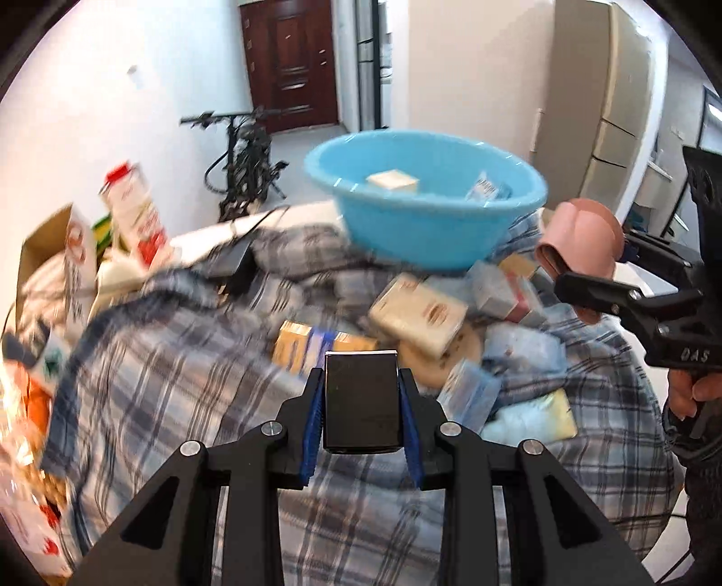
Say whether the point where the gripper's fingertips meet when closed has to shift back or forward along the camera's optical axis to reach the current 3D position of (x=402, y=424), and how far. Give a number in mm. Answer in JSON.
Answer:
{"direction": "back", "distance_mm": 33}

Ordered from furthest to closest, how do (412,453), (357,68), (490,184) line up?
1. (357,68)
2. (490,184)
3. (412,453)

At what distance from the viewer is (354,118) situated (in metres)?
2.76

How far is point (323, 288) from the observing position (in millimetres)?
298

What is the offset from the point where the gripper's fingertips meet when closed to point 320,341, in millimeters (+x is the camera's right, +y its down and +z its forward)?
(-34, -3, 103)

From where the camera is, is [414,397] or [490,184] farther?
[490,184]

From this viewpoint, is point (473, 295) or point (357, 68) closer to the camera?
point (473, 295)

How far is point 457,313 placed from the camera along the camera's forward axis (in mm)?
237

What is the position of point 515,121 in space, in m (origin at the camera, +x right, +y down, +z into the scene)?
(0.966, -1.149, 1.253)

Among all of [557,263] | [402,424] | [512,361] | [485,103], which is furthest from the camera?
[485,103]

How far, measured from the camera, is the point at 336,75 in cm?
280.4

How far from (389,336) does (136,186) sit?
1.234ft

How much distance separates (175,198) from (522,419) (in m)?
1.54

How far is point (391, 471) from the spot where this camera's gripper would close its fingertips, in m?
0.11

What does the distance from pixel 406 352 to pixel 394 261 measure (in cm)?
10.4

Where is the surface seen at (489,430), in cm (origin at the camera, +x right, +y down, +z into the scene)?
(10.4, 10.2, 19.1)

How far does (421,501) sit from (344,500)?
0.193 feet

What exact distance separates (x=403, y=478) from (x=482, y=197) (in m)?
0.36

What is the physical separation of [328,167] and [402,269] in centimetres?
17.3

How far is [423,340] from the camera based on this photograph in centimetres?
22.9

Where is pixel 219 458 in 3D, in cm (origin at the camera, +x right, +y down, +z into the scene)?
(-4.1, 4.5, 6.4)

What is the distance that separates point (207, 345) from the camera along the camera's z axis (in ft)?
0.73

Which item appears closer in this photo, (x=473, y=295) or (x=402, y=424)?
(x=402, y=424)

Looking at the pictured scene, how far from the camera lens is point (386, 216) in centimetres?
25.4

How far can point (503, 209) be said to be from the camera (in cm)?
20.4

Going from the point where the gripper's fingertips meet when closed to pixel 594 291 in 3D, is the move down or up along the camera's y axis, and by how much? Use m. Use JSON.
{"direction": "up", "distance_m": 0.041}

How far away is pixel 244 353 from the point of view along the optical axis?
0.722 ft
